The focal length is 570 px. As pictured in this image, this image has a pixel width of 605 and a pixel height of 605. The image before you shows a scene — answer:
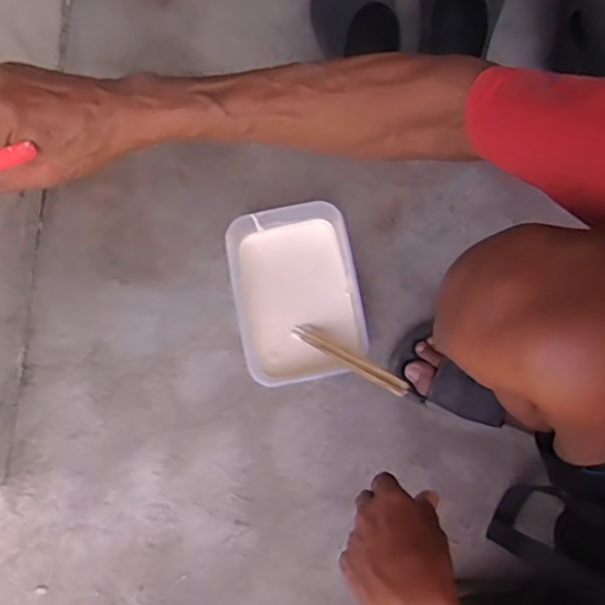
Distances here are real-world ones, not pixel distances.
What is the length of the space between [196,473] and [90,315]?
0.774ft

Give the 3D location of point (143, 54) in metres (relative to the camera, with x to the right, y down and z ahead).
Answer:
(-0.212, -0.330, 0.757)

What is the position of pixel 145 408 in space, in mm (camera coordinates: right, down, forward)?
(-193, 130, 699)

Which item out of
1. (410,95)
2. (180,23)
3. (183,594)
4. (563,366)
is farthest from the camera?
(180,23)

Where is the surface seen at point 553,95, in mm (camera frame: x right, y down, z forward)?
(145, -119, 328)

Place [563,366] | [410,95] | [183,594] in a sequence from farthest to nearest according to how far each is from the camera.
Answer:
[183,594] → [410,95] → [563,366]

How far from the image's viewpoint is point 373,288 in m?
0.72

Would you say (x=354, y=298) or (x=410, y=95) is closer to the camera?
(x=410, y=95)

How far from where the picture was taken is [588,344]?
26.9cm

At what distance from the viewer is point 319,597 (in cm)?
67.0

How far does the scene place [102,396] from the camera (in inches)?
27.55

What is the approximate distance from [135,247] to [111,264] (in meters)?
0.04

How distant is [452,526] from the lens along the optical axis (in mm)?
677

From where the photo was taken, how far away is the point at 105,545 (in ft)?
2.22

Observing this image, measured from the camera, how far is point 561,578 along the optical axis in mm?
508

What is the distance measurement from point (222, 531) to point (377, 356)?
0.920 ft

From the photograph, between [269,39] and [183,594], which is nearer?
[183,594]

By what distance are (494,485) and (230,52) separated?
0.65 m

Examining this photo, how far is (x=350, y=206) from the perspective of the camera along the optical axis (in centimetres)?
72.8

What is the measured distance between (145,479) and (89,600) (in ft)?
0.49

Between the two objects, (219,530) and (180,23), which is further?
(180,23)

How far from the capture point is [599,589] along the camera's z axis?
18.40 inches

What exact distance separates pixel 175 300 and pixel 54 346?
0.522 ft
